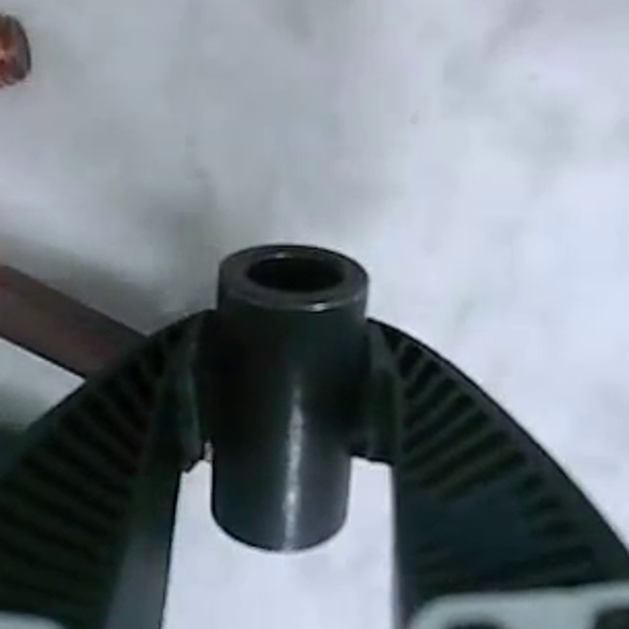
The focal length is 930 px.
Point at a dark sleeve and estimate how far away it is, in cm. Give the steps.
Position in the image: (289, 421)
Endpoints: (287, 551), (294, 246)
Span in the image = √((294 - 287)² + (551 - 246)²) = 305 px
Actual span ≈ 4.1 cm
Depth = focal length · actual span / span in the image = 930 · 4.1 / 305 = 12.5 cm
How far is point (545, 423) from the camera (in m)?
0.149
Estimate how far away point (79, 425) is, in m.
0.105
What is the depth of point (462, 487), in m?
0.096
